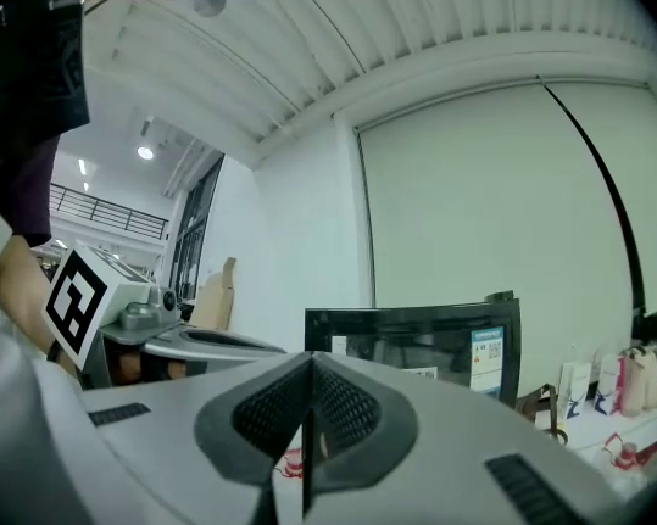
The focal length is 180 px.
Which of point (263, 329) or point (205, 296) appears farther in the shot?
point (205, 296)

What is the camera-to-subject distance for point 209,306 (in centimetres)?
174.1

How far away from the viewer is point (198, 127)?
4.290 ft

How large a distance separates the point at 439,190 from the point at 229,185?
2.607 meters

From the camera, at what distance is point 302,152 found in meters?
1.599

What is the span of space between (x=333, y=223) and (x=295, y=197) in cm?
50.1

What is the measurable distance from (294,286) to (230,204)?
1667mm

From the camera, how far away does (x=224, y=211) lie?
7.312 feet

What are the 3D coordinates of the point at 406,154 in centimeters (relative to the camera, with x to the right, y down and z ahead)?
(59.2, -79.7, 120.8)

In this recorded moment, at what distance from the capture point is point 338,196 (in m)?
1.255

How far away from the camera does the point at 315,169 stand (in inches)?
56.90

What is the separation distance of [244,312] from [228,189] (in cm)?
186.7

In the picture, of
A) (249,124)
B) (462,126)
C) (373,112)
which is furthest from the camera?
(249,124)

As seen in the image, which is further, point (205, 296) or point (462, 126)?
point (205, 296)

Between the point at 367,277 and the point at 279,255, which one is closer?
the point at 367,277

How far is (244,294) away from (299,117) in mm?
1843

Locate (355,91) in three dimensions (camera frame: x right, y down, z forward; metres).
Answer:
(0.265, -1.480, 1.254)

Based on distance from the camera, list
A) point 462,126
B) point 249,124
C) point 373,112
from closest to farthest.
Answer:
point 462,126, point 373,112, point 249,124

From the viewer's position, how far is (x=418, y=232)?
108.2 cm

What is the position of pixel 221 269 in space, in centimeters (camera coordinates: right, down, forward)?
(-124.4, 9.2, 193.8)

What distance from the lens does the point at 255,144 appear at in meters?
1.886

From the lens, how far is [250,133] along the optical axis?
1784mm

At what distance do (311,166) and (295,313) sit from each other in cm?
122.2
